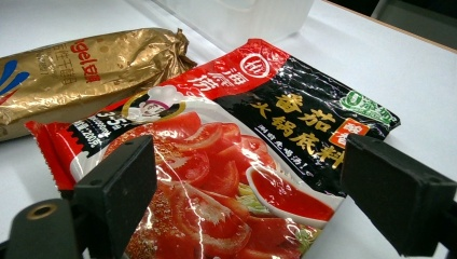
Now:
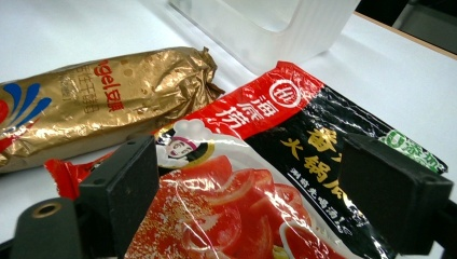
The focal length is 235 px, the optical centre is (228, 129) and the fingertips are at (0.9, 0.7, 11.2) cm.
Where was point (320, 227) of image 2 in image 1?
[284, 170]
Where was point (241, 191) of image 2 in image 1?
[210, 140]
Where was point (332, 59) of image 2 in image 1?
[302, 40]
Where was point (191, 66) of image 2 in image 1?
[164, 41]
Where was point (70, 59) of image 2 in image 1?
[46, 41]
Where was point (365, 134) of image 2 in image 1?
[329, 96]
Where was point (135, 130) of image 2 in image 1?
[112, 98]
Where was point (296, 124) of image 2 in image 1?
[266, 91]
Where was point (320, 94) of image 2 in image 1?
[287, 64]
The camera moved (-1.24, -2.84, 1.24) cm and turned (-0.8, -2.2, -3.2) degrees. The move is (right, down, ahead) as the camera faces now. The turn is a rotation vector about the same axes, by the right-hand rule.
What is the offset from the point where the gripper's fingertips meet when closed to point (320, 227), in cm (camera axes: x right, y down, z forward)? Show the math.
Same point in image 1: (284, 170)
Lens distortion: small
Without the rotation = (284, 170) rotated by (0.8, 2.2, 3.2) degrees = (291, 170)
Disparity in y = 170 - 227 = -57 px
Pixels from centre = 170 - 129 = 41 px
Depth = (focal length * move down - pixels from centre * move ahead) / disparity = (235 * (-2.84) - 41 * 1.24) / (-57) = (-667.4 - 50.84) / (-57) = -718.24 / (-57) = 12.6 cm
Right of the camera = (x - centre x) * depth / focal length = (320 - 228) * 12.6 / 235 = 4.9 cm
Down from the camera = (y - centre y) * depth / focal length = (227 - 129) * 12.6 / 235 = 5.3 cm
Offset = (right, down, depth) - fingertips = (4.9, 5.3, 12.6) - (0.9, 0.7, 11.2) = (4.0, 4.6, 1.4) cm
If I closed now, would that point be between the fingertips? no
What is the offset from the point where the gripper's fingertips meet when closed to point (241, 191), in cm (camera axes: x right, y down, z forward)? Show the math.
Same point in image 1: (210, 140)
Lens distortion: small
Without the rotation = (210, 140) rotated by (0.8, 2.2, 3.2) degrees = (219, 136)
Disparity in y = 136 - 191 = -55 px
Pixels from centre = 136 - 129 = 7 px
Depth = (focal length * move down - pixels from centre * move ahead) / disparity = (235 * (-2.84) - 7 * 1.24) / (-55) = (-667.4 - 8.68) / (-55) = -676.08 / (-55) = 12.3 cm
Right of the camera = (x - centre x) * depth / focal length = (241 - 228) * 12.3 / 235 = 0.7 cm
Down from the camera = (y - centre y) * depth / focal length = (191 - 129) * 12.3 / 235 = 3.2 cm
Offset = (right, down, depth) - fingertips = (0.7, 3.2, 12.3) - (0.9, 0.7, 11.2) = (-0.2, 2.5, 1.1) cm
If I closed now, would that point be between the fingertips? no
